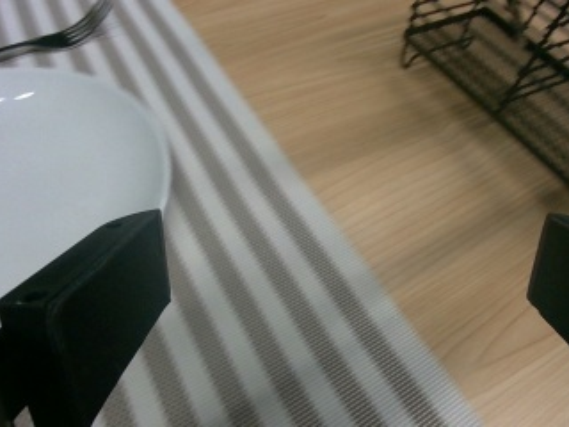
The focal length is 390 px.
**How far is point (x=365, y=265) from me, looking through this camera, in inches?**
~8.1 inches.

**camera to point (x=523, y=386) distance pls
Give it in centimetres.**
~17.1 centimetres.

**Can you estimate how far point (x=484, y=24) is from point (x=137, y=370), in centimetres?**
~37.0 centimetres.

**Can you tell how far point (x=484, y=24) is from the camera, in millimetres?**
~326 millimetres.

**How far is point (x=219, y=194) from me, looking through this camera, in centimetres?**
~23.1 centimetres.

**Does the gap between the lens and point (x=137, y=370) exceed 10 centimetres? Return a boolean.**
True

